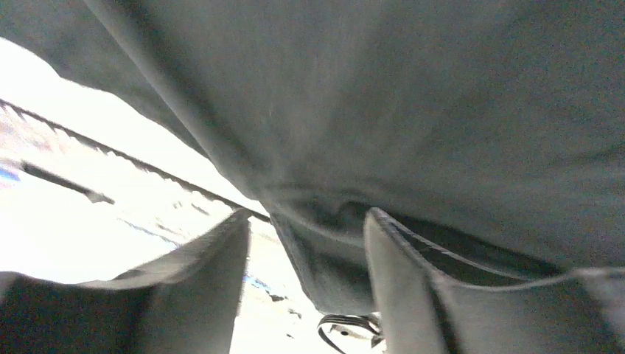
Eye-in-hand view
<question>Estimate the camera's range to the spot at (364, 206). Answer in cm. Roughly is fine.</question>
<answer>around 15 cm</answer>
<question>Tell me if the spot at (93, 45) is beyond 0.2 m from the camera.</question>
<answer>no</answer>
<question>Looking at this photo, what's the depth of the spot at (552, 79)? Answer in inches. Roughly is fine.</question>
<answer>around 5 in</answer>
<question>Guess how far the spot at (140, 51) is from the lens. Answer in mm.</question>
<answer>around 141 mm</answer>
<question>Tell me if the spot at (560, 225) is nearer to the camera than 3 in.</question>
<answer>no</answer>
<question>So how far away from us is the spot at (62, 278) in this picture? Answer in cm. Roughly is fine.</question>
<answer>around 29 cm</answer>
